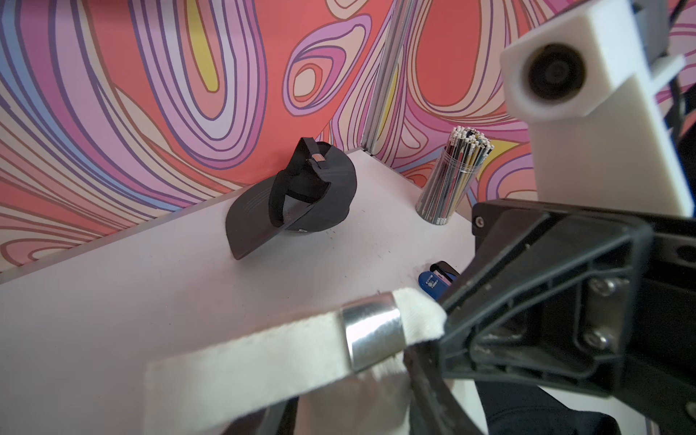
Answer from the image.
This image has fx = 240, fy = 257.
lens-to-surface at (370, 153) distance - 79.6 cm
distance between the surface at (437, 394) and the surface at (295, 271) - 35.8 cm
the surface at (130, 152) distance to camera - 36.4 cm
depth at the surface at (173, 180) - 42.9 cm
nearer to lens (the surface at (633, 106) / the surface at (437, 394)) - the surface at (437, 394)
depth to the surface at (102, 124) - 32.6 cm
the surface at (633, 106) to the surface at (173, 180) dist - 53.6 cm
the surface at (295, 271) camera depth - 40.1 cm
